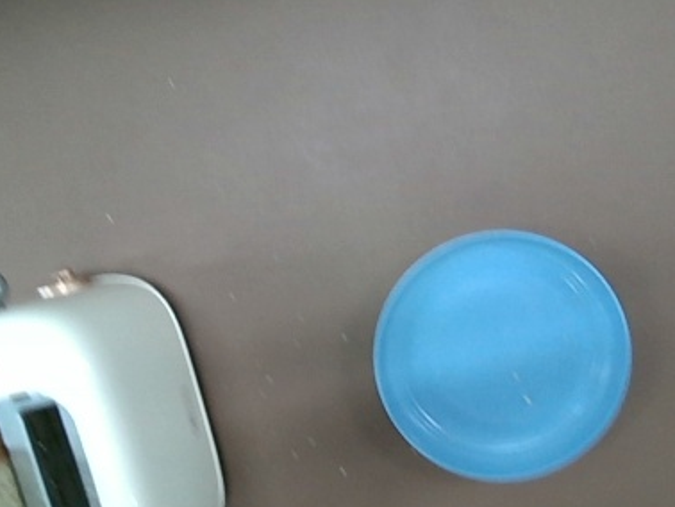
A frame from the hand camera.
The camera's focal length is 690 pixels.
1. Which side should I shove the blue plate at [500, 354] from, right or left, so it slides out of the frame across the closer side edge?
left
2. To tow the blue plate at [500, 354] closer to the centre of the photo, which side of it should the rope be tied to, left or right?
left
